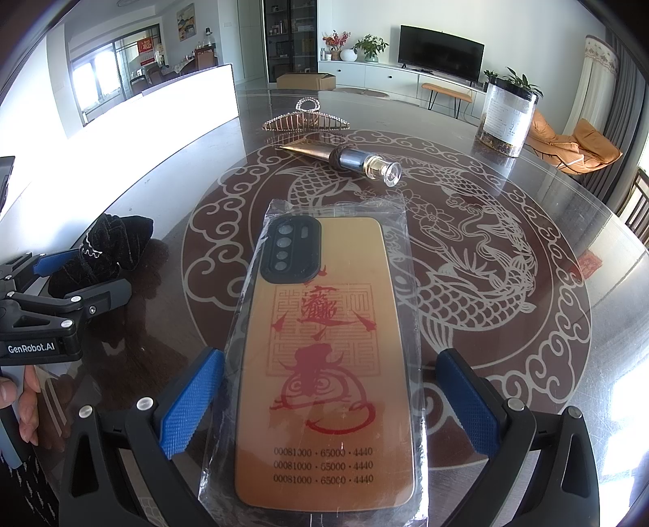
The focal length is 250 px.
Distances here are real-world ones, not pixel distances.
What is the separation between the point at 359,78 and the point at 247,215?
9.841ft

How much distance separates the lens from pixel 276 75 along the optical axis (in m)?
2.578

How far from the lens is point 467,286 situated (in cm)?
14.3

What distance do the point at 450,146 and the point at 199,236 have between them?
32.1 centimetres

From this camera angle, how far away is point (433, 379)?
4.34 inches

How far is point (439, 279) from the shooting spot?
0.482 ft

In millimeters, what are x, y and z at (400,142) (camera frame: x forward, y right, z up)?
(270, 92, 171)

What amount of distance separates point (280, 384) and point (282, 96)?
22.70 inches

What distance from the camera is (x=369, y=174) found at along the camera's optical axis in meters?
0.192

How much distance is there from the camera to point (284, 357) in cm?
9.0

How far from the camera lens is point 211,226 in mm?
178

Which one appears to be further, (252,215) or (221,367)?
(252,215)

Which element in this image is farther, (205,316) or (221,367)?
(205,316)

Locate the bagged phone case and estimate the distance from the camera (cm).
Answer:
(324, 365), 8.7 cm

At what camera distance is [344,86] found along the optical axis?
230.9 cm

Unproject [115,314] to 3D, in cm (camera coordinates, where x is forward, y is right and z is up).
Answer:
(13.0, -15.3, -2.6)

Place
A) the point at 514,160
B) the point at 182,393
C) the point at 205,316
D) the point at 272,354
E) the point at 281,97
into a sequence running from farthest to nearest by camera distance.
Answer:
1. the point at 281,97
2. the point at 514,160
3. the point at 205,316
4. the point at 272,354
5. the point at 182,393

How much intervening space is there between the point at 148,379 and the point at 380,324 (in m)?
0.130
